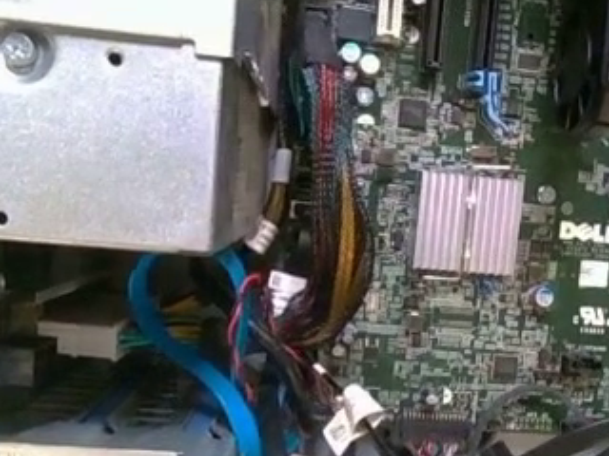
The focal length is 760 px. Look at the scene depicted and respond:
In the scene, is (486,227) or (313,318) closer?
(313,318)

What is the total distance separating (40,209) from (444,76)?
189 millimetres

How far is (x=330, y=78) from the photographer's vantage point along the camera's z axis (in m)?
0.24

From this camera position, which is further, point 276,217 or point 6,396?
point 276,217

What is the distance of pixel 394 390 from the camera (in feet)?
1.05

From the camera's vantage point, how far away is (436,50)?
0.31 metres

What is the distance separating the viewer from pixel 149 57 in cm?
17.2

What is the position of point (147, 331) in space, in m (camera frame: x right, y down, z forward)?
(-0.049, 0.033, 0.247)

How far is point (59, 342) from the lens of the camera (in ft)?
0.77

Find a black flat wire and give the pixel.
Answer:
(602, 449)

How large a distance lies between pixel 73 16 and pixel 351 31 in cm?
15.5

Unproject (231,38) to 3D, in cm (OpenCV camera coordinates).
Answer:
(-1.5, -4.0, 17.1)

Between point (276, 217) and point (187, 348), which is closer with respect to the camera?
point (187, 348)

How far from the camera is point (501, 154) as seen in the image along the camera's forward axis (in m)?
0.31

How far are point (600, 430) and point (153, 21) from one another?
25.6 cm

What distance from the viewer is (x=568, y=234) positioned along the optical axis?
0.31 m

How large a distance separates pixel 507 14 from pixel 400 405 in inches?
6.72

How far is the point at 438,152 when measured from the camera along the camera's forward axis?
314 millimetres
